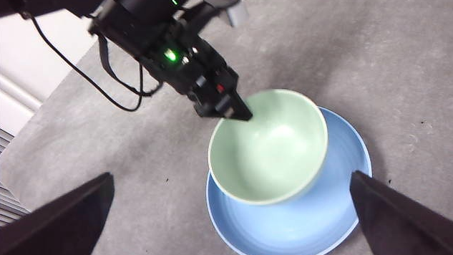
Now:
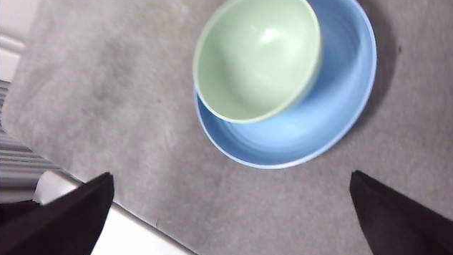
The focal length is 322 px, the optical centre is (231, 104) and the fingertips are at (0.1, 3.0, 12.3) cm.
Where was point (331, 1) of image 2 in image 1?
[336, 126]
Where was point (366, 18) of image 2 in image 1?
[365, 148]
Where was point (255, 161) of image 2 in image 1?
[251, 254]
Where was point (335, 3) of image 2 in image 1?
[339, 129]
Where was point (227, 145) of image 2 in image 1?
[226, 232]
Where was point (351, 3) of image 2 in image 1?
[352, 132]
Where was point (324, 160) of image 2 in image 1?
out of view
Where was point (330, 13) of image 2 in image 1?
[333, 135]
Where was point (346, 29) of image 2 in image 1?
[345, 151]
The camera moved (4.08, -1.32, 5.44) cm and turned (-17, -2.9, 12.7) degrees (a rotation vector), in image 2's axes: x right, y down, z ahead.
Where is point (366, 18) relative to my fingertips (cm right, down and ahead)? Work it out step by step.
Match in image 1: (365, 148)
Lens distortion: small
Corrected for the turn = (365, 148) rotated by (17, 2.9, -12.7) degrees = (383, 18)
Shift in x = 383 - 366 = 17 px
Pixels from centre = 383 - 231 = 152 px
Depth = (focal length · move right - pixels from centre · move ahead) / shift = (322 · 4.08 - 152 · 5.44) / 17 = (1313.76 - 826.88) / 17 = 486.88 / 17 = 28.6 cm
Right of the camera ≈ 11.8 cm
Down from the camera ≈ -7.6 cm
Offset = (right, down, depth) - fingertips = (11.8, -7.6, 28.6) - (0.1, 3.0, 12.3) = (11.7, -10.6, 16.3) cm
Between the fingers? no
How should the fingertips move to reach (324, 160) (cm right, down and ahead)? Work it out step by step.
Match in image 1: out of view, so can't triangulate
Depth by eye ≈ 30.5 cm
Right of the camera = (x - centre x) · depth / focal length = (324 - 231) · 30.5 / 322 = 8.8 cm
Down from the camera = (y - centre y) · depth / focal length = (160 - 104) · 30.5 / 322 = 5.3 cm
Offset = (right, down, depth) - fingertips = (8.8, 5.3, 30.5) - (0.1, 3.0, 12.3) = (8.7, 2.3, 18.2) cm
Between the fingers? no
